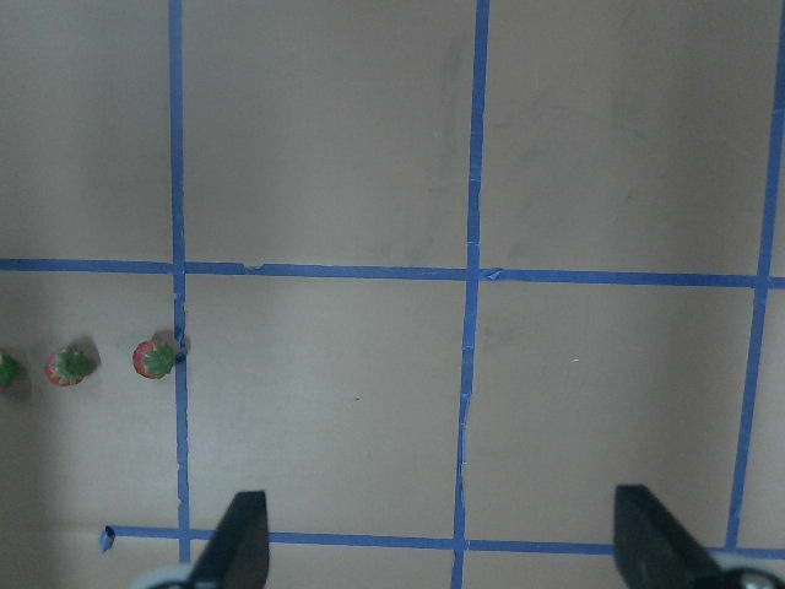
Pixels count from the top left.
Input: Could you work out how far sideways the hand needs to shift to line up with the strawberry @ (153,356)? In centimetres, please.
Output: Left 20.6 centimetres.
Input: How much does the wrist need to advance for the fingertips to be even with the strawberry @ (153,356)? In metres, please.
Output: About 0.290 metres.
